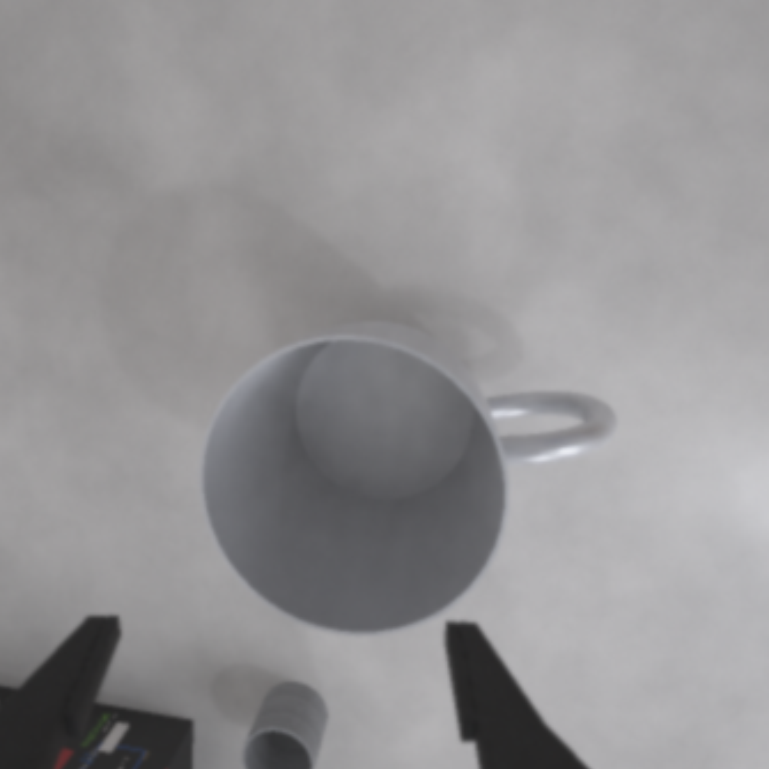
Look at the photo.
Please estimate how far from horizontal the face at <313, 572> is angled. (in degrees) 88°
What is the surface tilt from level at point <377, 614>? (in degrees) 89°
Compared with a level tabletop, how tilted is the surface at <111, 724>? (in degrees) 90°
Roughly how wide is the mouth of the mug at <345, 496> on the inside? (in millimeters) 96 mm
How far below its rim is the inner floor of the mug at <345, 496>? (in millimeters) 98 mm
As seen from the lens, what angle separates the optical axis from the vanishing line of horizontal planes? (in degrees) 77°
